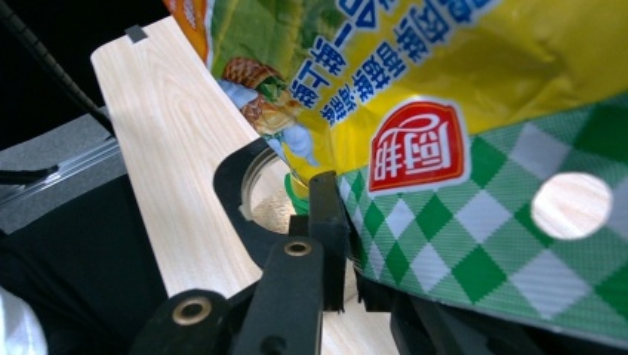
The camera is separated from the pouch at (476,244) by 55 mm.
The z-distance from the camera to the jar at (270,197) is 245 mm.
When point (560,227) and point (199,193) are compared by camera distance, the farther is point (199,193).
Point (436,124) sits 62 mm from the camera.
Between point (242,237) and point (48,256), the greater distance from the camera belongs to point (48,256).
Of point (344,326) and point (126,110), the camera is farther from point (126,110).
distance from point (126,110) to the pouch at (476,244) is roughly 377 mm
